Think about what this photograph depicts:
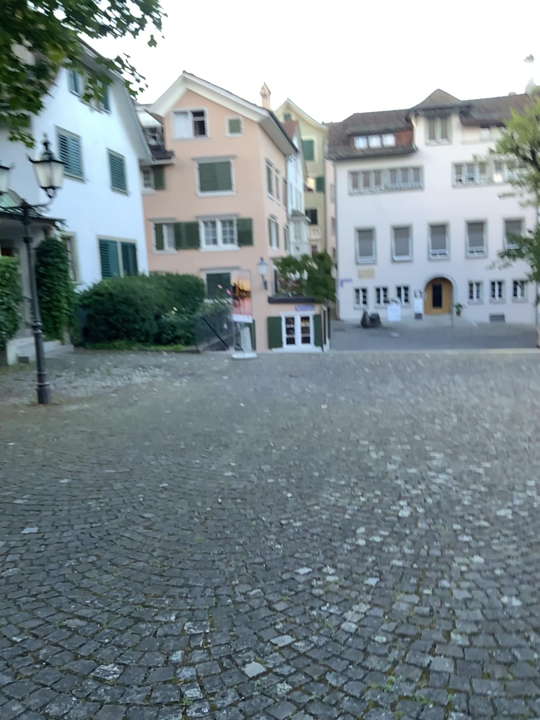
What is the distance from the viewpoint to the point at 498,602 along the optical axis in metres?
2.73

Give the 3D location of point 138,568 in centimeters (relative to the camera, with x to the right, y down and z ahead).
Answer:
(-70, 115, 320)

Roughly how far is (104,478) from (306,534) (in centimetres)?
202

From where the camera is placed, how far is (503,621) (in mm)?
2555

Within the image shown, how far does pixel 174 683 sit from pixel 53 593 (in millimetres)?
1009

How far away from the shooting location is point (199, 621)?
262cm

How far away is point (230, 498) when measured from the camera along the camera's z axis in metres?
4.34

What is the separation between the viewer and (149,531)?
12.2 ft

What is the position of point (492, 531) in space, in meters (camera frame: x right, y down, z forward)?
(1.33, 1.07, 3.58)

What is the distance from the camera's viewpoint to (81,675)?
7.41 feet

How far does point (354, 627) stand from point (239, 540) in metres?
1.15

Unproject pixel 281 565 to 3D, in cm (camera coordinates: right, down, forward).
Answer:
(7, 113, 318)

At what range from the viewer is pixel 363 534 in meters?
3.56

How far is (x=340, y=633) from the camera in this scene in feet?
8.13

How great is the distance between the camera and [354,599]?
2764 mm
